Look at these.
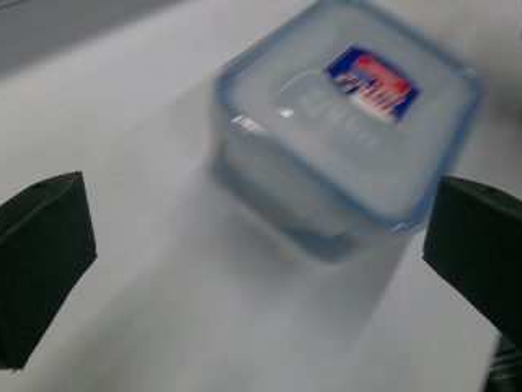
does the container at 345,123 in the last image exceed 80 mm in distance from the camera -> Yes
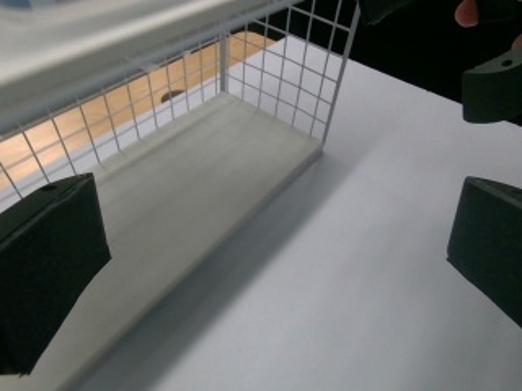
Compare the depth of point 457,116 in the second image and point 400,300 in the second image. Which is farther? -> Point 457,116 in the second image, it's more distant.
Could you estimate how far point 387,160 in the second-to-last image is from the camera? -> Depth: 134 mm.
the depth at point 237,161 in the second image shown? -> 371 mm or so.
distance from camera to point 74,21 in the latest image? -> About 144 mm from the camera.
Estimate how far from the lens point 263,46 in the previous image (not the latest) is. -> It's about 146 mm away.
